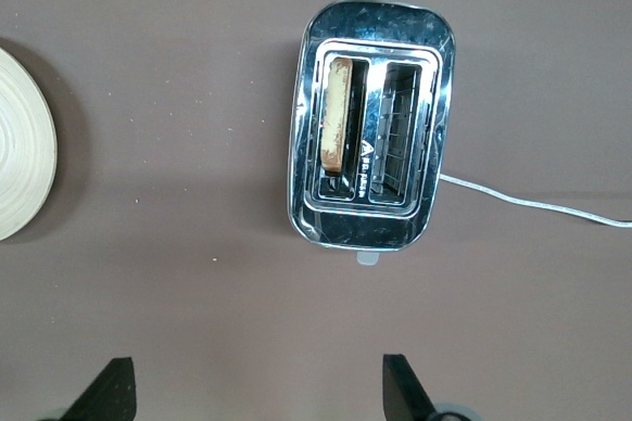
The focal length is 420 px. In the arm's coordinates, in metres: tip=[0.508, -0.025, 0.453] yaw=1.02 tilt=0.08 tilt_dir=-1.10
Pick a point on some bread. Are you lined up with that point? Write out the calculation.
Bread: at (337, 113)
Spot straight below the gripper: (290, 192)
Gap right in the picture ≈ 0.053 m
Gap up in the picture ≈ 0.105 m
Picture right, in the arm's axes = (cos(yaw), sin(yaw)) = (cos(1.02), sin(1.02)) = (0.523, 0.852)
Picture up, in the arm's axes = (-sin(yaw), cos(yaw)) = (-0.852, 0.523)
Move = gap right * picture right + gap up * picture up = 0.053 * (0.523, 0.852) + 0.105 * (-0.852, 0.523) = (-0.062, 0.100) m
New position = tip + move = (0.508, -0.025) + (-0.062, 0.100) = (0.446, 0.075) m
Distance to move = sqrt((-0.062)^2 + 0.100^2) = 0.118 m
Lined up (within 0.02 m)? 0.118 >= 0.02, so no
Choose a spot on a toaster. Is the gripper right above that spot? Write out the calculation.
Toaster: at (371, 169)
Spot straight below the gripper: (290, 192)
Gap right in the picture ≈ 0.089 m
Gap up in the picture ≈ 0.049 m
Picture right, in the arm's axes = (cos(yaw), sin(yaw)) = (cos(1.02), sin(1.02)) = (0.523, 0.852)
Picture up, in the arm's axes = (-sin(yaw), cos(yaw)) = (-0.852, 0.523)
Move = gap right * picture right + gap up * picture up = 0.089 * (0.523, 0.852) + 0.049 * (-0.852, 0.523) = (0.005, 0.101) m
New position = tip + move = (0.508, -0.025) + (0.005, 0.101) = (0.513, 0.076) m
Distance to move = sqrt(0.005^2 + 0.101^2) = 0.101 m
Lined up (within 0.02 m)? 0.101 >= 0.02, so no
